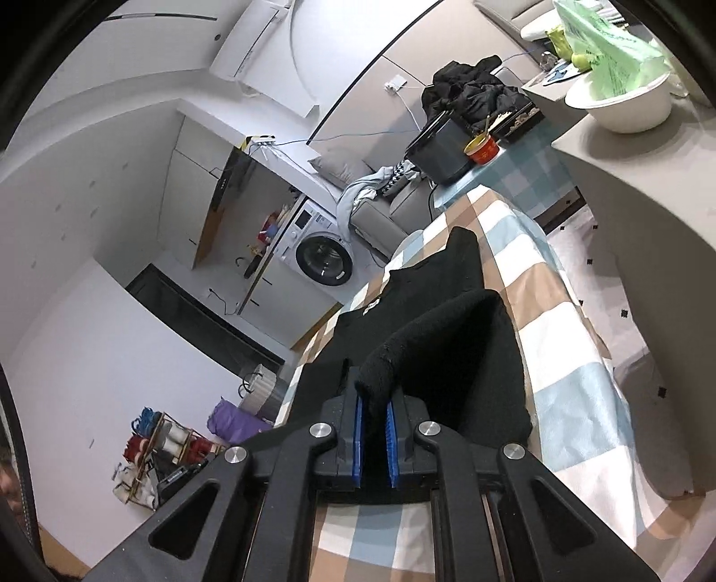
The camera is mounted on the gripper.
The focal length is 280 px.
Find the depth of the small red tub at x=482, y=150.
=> Measured from the camera, the small red tub at x=482, y=150 is 76 cm away.
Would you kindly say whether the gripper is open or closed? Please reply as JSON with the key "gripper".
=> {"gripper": "closed"}
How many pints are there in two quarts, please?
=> Four pints
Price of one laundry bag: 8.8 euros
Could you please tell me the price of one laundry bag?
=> 8.8 euros
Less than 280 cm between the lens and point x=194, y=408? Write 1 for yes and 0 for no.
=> 1
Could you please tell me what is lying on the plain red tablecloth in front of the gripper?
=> A black garment, but the cloth is checked, not plain red.
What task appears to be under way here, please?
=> Folding a black garment.
